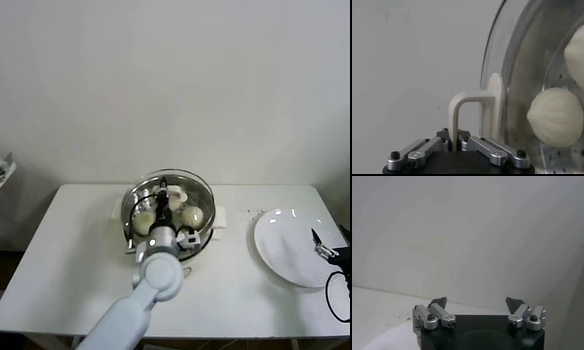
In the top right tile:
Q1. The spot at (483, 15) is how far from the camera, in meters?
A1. 0.475 meters

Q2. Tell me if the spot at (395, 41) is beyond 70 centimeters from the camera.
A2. No

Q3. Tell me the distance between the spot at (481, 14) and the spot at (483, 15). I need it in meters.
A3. 0.005 meters

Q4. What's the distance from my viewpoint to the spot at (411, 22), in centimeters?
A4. 44.8 centimeters

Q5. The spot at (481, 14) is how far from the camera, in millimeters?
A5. 474 millimeters

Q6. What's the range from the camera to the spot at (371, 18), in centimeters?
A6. 43.4 centimeters

